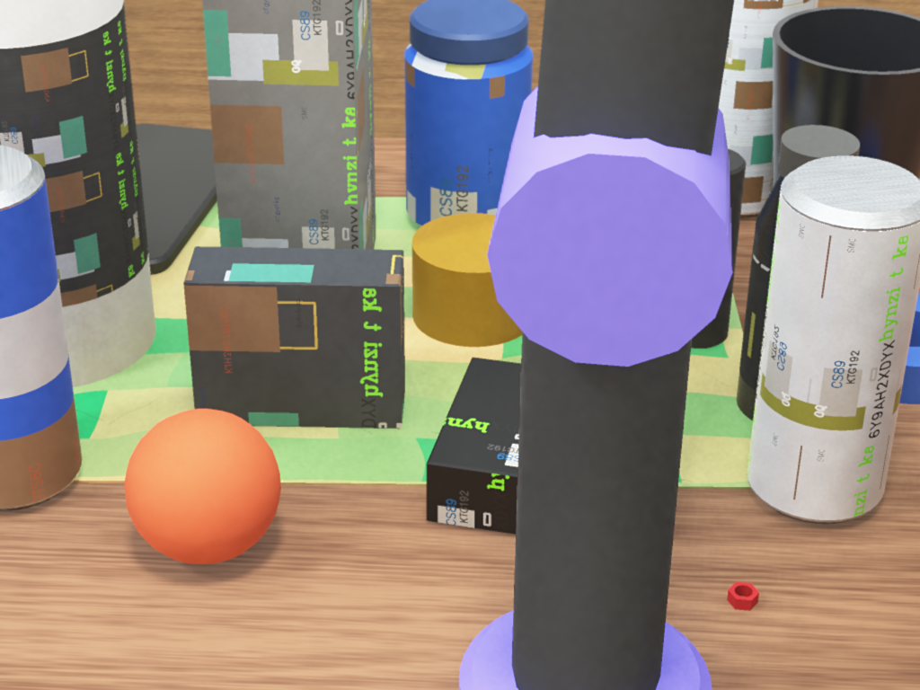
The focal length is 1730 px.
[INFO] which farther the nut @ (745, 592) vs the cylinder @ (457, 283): the cylinder
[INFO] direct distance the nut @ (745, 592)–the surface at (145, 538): 0.218 metres
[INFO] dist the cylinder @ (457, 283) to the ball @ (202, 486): 0.188 metres
